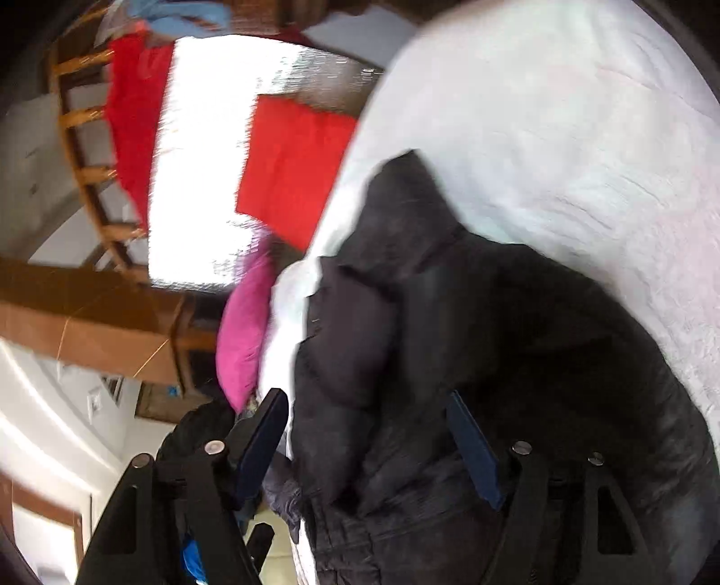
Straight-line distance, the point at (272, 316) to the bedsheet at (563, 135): 71.9 cm.
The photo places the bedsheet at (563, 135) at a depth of 10.0 cm.
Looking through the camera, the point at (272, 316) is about 71.5 cm away.
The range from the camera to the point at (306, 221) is 69.0 cm.
